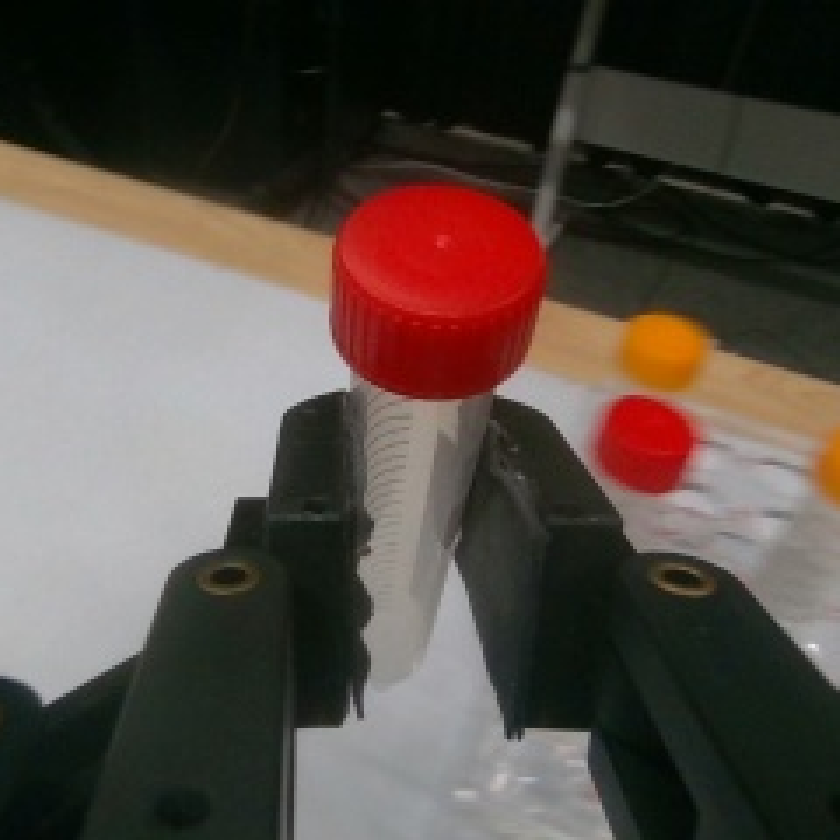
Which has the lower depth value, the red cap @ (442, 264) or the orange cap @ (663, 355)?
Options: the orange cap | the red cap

the red cap

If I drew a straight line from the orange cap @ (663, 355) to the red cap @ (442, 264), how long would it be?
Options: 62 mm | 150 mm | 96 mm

150 mm

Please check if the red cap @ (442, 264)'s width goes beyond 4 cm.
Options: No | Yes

No

